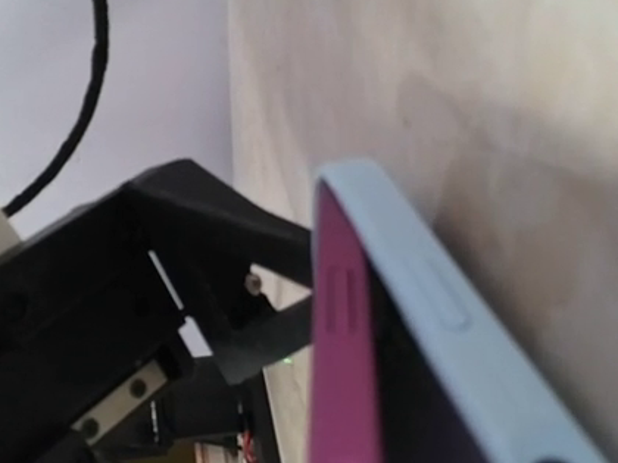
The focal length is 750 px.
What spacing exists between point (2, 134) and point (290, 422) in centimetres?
42.0

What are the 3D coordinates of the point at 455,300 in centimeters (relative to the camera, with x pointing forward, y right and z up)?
(9.4, 1.9, -0.9)

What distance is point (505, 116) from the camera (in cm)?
10.8

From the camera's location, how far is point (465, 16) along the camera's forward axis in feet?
0.388

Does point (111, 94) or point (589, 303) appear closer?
point (589, 303)

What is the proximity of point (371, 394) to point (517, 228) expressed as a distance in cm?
4.1

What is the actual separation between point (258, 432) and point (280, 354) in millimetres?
317

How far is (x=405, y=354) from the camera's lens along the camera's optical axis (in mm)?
98

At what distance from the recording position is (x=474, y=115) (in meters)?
0.119

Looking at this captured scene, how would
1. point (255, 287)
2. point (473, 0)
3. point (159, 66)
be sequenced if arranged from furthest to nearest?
1. point (159, 66)
2. point (255, 287)
3. point (473, 0)

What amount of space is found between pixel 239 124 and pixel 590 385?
0.479 m

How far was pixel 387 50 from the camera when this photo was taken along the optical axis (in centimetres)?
16.3

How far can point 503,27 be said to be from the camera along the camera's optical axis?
10.5cm

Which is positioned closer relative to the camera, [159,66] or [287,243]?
[287,243]

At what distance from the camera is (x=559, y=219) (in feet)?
0.308

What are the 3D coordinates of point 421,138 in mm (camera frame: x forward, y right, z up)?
(146, 22, 18)

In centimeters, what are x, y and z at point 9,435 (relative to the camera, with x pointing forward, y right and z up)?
(19.0, -8.1, -5.4)

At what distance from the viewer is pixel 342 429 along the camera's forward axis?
74 mm

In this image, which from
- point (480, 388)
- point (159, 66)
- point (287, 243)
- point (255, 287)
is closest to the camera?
point (480, 388)

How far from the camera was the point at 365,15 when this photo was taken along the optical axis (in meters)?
0.178

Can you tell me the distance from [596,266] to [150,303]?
0.160 meters

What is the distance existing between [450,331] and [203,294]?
13.5 centimetres
